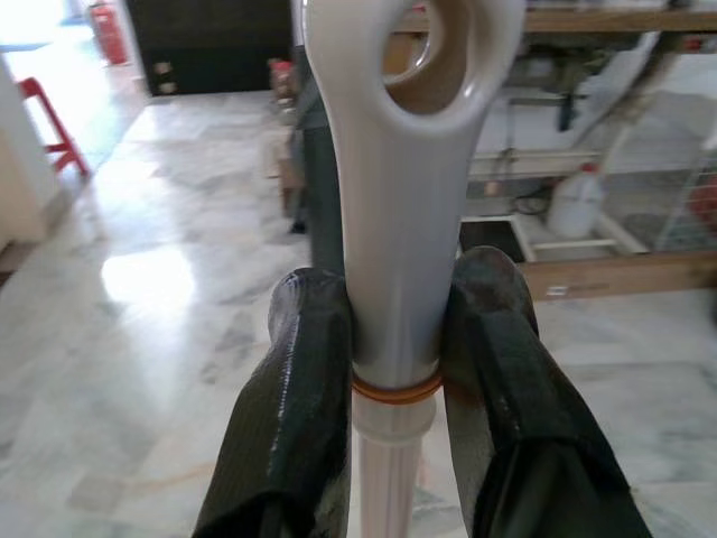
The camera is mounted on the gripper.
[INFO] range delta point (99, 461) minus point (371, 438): 77.0cm
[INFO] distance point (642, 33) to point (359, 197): 125.2cm
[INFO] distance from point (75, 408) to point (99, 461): 15.4cm
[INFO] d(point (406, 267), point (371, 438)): 5.3cm
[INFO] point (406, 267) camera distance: 7.8cm
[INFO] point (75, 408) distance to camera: 97.0cm
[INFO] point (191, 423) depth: 94.4cm
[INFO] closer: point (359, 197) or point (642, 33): point (359, 197)
